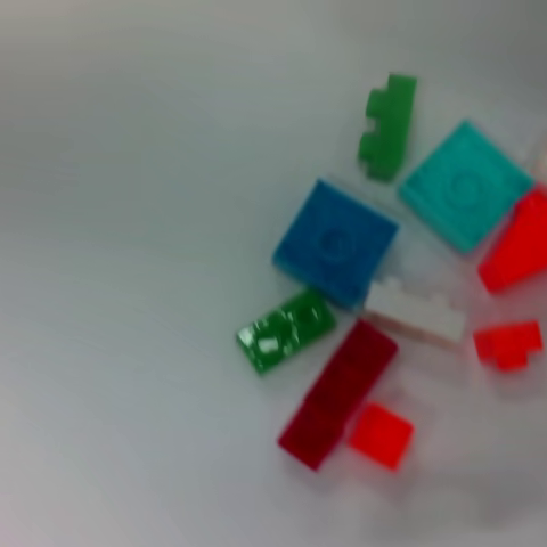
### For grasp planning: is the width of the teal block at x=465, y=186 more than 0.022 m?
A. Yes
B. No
A

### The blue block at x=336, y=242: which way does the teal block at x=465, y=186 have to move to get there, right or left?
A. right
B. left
B

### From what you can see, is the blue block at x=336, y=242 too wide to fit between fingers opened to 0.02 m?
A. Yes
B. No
A

